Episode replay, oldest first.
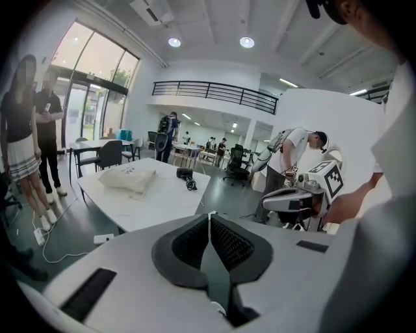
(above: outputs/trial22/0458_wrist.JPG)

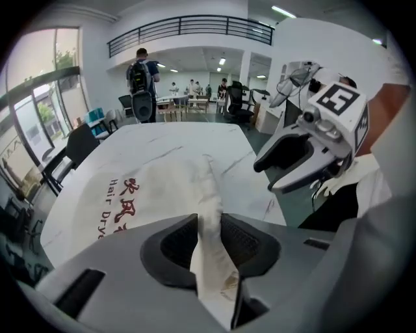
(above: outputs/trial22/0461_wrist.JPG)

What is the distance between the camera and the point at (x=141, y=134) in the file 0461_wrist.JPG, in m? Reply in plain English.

About 0.393 m from the camera.

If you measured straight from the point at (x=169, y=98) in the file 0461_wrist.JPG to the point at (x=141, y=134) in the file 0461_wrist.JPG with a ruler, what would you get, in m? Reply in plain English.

Just about 2.075 m.

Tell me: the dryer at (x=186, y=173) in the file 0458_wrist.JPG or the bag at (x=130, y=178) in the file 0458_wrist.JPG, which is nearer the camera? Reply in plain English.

It's the bag.

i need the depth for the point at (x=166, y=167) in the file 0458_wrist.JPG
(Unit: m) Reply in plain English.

0.846 m or so.

